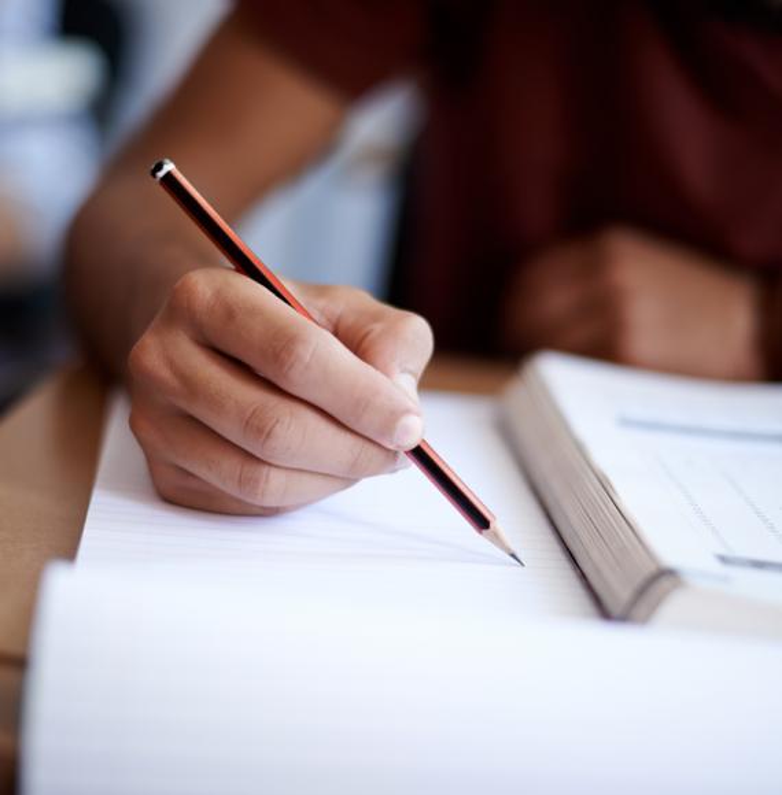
Operator: please estimate depth for the pencil seen at (286, 296)
Robot: Roughly 43.3 centimeters.
Operator: Next, the distance between the pencil seen at (286, 296) and point (350, 643).
Robot: Around 12.3 centimeters.
Operator: How far does point (474, 527) sit from point (14, 546)?
Robot: The distance is about 13.6 centimeters.
Operator: What's the depth to point (350, 643)?
Robot: The camera is 35.2 centimeters from point (350, 643).
Operator: In this picture, how far from the camera is point (474, 527)?
Robot: It's 42.8 centimeters away.
Operator: How far away does point (589, 492) sit from the point where this was shot?
Robot: That's 44.5 centimeters.
Operator: what is distance of point (14, 546) to the camera
Robot: Depth: 42.6 centimeters.
